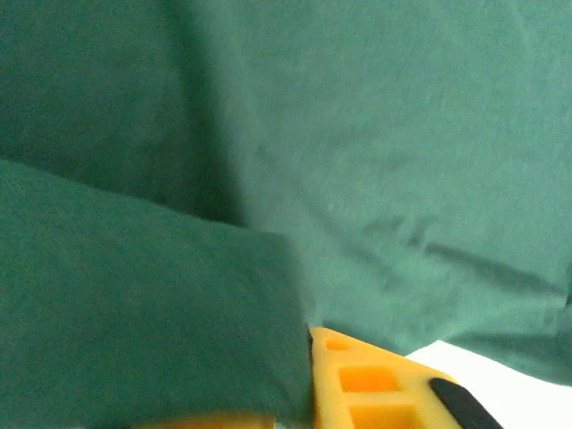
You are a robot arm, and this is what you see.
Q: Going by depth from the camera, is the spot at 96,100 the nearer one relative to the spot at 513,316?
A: Yes.
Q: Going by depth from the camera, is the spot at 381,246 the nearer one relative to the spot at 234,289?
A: No.
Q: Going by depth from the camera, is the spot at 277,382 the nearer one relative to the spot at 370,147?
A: Yes.
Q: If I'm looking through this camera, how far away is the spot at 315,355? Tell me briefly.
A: Somewhere near 75mm.
